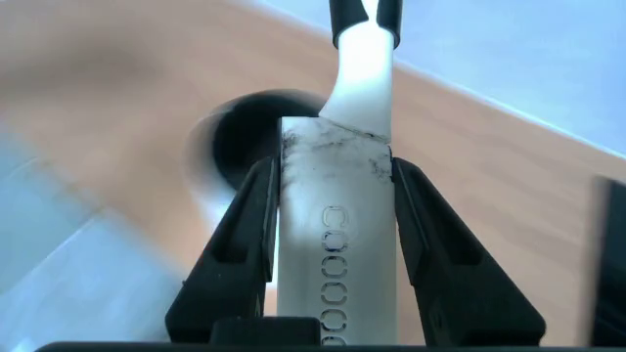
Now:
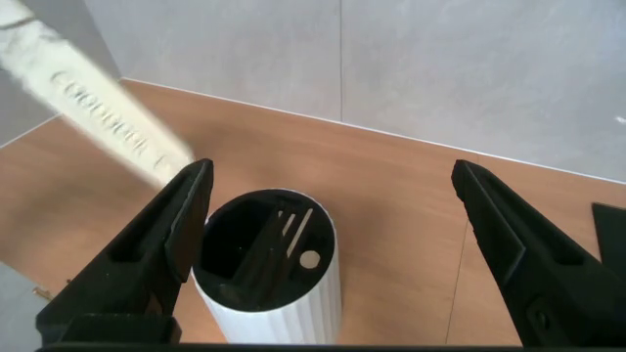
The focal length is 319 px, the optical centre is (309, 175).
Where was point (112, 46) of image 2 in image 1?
out of view
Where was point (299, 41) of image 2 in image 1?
out of view
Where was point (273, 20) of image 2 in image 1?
out of view
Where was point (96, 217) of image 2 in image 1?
[95, 100]
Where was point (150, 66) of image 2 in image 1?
out of view
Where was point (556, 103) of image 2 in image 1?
[606, 65]
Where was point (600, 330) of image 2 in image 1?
on the gripper
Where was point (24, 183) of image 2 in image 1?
[17, 51]
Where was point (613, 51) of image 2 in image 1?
out of view
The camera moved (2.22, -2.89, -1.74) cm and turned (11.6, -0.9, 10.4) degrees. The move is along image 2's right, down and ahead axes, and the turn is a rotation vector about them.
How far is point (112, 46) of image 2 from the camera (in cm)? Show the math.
Same point in image 1: out of view, so can't triangulate
Depth by eye ~ 94.8 cm
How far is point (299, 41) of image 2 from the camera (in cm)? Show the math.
Same point in image 1: out of view, so can't triangulate
Depth by eye ~ 65.8 cm
